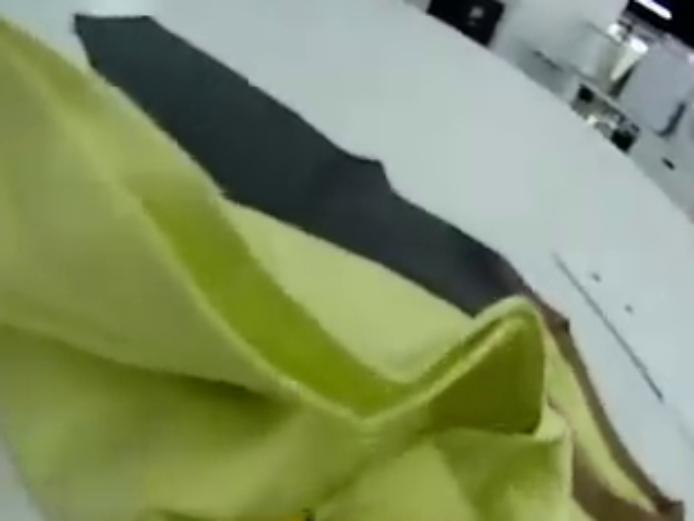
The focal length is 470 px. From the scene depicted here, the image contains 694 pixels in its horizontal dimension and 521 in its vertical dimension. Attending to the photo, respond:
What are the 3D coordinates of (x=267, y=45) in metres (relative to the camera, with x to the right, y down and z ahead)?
(-0.077, -0.222, 0.435)

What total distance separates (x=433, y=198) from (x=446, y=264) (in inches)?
2.90

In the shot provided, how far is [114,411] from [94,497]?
0.079 ft

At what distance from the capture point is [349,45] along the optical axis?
0.55 m

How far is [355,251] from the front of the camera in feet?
0.74

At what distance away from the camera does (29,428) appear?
0.10 metres

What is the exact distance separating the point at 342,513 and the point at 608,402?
0.597 ft

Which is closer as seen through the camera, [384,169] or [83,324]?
[83,324]

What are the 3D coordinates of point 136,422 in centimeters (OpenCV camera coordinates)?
(-5.4, 4.1, 10.6)

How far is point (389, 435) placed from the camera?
0.397 feet

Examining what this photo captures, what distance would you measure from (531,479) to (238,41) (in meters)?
0.45

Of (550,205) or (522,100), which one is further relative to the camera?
(522,100)

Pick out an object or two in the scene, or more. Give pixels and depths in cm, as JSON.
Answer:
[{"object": "yellow garment", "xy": [240, 378], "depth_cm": 10.6}]

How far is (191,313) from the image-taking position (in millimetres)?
100

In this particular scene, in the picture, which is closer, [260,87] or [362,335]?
[362,335]

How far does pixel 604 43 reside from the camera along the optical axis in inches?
78.37

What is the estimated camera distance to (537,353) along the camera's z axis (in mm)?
127

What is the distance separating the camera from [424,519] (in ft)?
0.36
